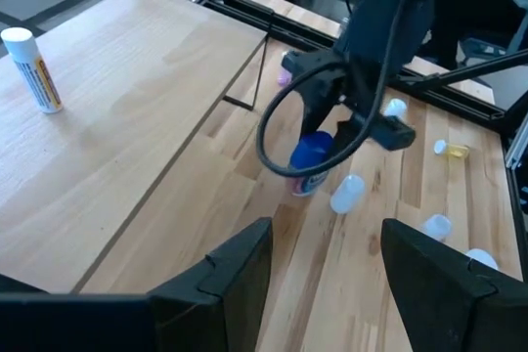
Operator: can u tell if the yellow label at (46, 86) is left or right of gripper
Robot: left
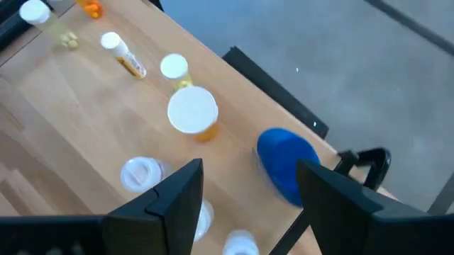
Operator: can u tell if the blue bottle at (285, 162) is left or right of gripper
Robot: right
